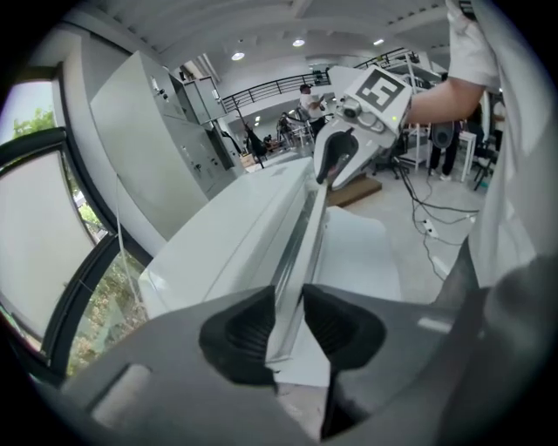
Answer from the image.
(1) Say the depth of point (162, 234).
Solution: Around 0.619 m.
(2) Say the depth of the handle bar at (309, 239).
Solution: Around 0.138 m.
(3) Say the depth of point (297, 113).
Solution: Around 2.333 m.
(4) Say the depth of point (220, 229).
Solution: Around 0.159 m.
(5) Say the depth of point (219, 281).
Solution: Around 0.112 m.
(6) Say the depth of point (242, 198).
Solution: Around 0.211 m.
